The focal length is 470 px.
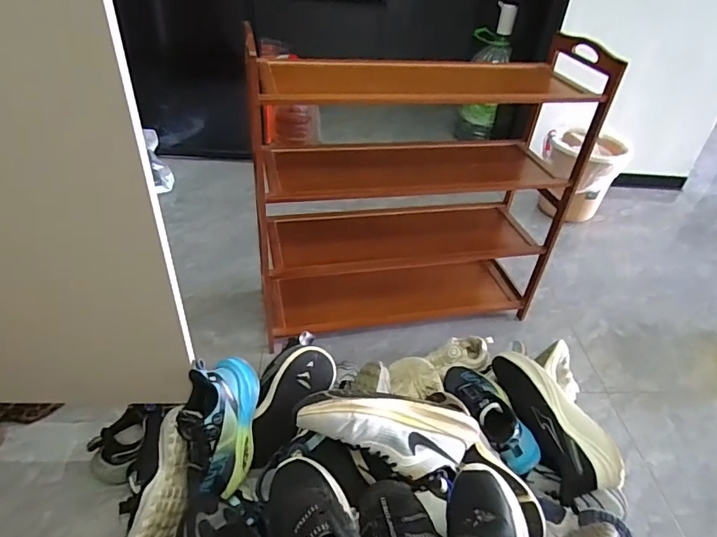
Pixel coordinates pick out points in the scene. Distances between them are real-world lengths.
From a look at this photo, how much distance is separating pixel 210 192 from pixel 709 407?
154.6cm

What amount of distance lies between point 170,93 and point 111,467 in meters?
1.754

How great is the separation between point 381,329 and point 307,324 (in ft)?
0.635

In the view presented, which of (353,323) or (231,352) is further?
(353,323)

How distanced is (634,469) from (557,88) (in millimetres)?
790

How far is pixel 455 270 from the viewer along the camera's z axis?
1.235 metres

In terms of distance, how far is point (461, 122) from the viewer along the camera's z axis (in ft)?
6.642

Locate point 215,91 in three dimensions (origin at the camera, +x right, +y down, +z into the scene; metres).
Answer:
(-0.780, -0.968, 2.609)

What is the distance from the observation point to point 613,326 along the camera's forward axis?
4.059 ft

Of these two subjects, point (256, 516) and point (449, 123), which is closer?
point (256, 516)

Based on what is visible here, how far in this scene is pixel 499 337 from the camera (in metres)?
1.218

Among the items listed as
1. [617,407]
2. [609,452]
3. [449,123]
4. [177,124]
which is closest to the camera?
[609,452]

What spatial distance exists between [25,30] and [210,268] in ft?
2.154

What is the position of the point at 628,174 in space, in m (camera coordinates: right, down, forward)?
(1.128, -0.393, 1.963)

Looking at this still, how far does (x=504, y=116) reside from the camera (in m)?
1.809

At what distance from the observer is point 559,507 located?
29.09 inches

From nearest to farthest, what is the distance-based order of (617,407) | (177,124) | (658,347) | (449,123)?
(617,407) → (658,347) → (177,124) → (449,123)

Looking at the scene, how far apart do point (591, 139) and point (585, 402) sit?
563 mm

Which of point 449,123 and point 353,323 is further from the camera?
point 449,123

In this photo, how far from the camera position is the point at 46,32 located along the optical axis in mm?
739

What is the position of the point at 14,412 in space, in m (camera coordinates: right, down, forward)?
(-0.639, 0.268, 0.889)

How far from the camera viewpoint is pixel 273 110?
6.056 ft

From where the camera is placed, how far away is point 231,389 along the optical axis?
2.532 feet
